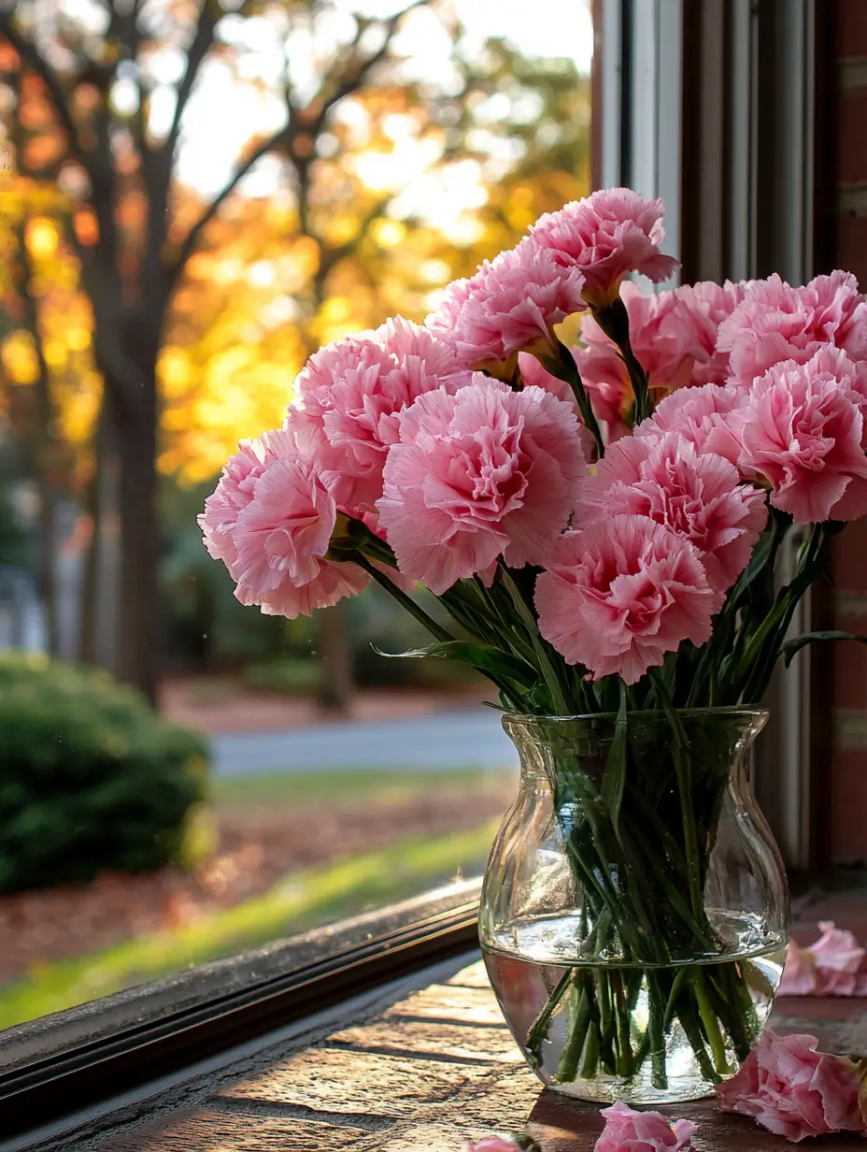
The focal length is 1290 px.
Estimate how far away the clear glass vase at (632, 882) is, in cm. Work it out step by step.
Opposite edges: (632, 713), (635, 1105)
Physical size ≈ 21.8 cm
Size in the image = sqrt((635 - 632)^2 + (1105 - 713)^2) = 392 px
Depth = focal length * physical size / size in the image = 1290 * 21.8 / 392 = 71.7 cm
